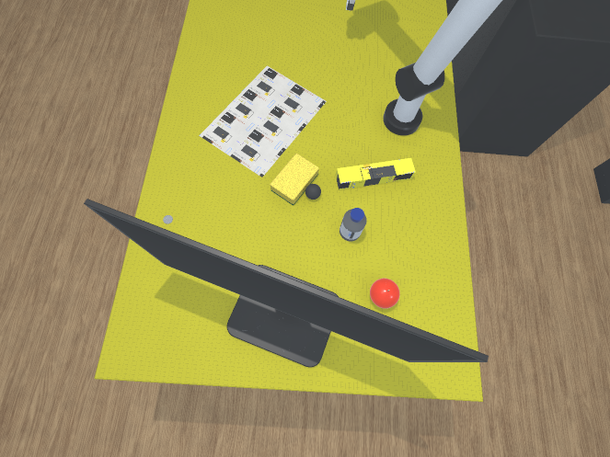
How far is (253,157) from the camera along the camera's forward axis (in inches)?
39.33

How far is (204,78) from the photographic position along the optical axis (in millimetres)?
1077

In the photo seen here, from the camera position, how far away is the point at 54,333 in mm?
1550

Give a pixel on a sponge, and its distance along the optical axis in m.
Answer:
[294,178], 0.943 m

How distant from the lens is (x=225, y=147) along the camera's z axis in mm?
1006

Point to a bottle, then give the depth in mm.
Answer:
(352, 224), 846 mm

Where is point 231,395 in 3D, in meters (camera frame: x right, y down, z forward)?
(-0.278, 0.635, 1.492)

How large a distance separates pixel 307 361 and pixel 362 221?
0.326m

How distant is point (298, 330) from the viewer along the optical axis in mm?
852

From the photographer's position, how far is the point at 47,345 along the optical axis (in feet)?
5.037

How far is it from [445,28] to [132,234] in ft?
2.194

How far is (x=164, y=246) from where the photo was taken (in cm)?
58.9

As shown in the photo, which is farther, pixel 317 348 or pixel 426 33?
pixel 426 33

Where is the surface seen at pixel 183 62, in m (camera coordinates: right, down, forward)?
(-0.349, -0.478, 1.093)

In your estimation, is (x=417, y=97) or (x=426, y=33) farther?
(x=426, y=33)

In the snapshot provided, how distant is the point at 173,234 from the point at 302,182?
0.485 m

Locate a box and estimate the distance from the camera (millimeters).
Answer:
[374,173], 950 millimeters

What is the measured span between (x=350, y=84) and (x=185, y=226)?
1.998ft

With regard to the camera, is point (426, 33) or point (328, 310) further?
point (426, 33)

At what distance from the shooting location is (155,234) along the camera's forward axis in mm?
517
